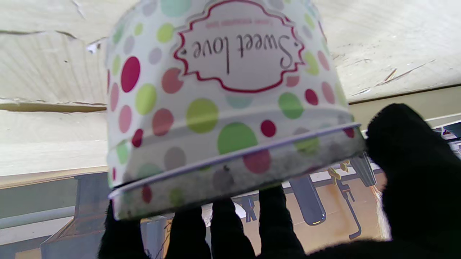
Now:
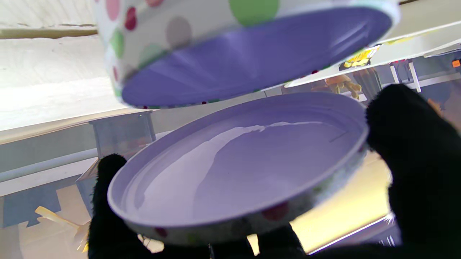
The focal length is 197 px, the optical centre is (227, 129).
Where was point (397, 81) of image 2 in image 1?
hidden
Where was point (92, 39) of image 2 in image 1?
[99, 113]
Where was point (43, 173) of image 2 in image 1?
[8, 231]
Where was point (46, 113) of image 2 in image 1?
[34, 165]
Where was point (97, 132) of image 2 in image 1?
[80, 189]
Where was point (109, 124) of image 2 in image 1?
[95, 181]
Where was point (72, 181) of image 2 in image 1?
[38, 243]
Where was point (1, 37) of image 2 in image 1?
[18, 110]
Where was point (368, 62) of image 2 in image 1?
hidden
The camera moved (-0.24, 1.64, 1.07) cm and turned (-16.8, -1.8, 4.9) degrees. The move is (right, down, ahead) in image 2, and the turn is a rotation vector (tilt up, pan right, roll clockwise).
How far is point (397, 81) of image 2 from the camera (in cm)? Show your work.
Same point in image 1: hidden, so can't triangulate
Estimated depth ≈ 79.2 cm
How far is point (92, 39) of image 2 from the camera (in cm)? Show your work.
Same point in image 1: (99, 113)
Lens distortion: small
With the camera's turn undone = (99, 113) rotated by (16.8, 1.8, -4.9) degrees = (97, 64)
Shift in y = 64 − 39 = 25 px
Pixels from centre = 64 − 129 = -65 px
Depth = (focal length × move down − pixels from centre × move ahead) / shift = (197 × 1.64 − (-65) × 1.07) / 25 = (323.08 − (-69.55)) / 25 = 392.63 / 25 = 15.7 cm
